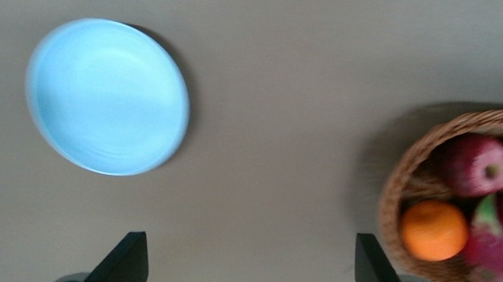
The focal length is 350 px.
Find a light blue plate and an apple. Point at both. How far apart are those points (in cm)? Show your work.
Light blue plate: at (107, 91), depth ≈ 45.2 cm
Apple: at (474, 162), depth ≈ 37.4 cm
Gap across the image ≈ 43.5 cm
Depth gap = 45.2 − 37.4 = 7.8 cm
Distance = √(gap across the image² + depth gap²) = √(43.5² + 7.8²) = 44.2 cm
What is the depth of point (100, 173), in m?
0.490
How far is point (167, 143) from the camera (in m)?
0.452
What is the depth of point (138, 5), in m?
0.427
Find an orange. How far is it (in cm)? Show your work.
Pixel: (433, 226)
Edges: (400, 230), (467, 230)
Size in the image = 467 − 400 = 67 px
Real size ≈ 7.7 cm
Depth = focal length × real size ÷ size in the image = 350 × 7.7 ÷ 67 = 40.2 cm
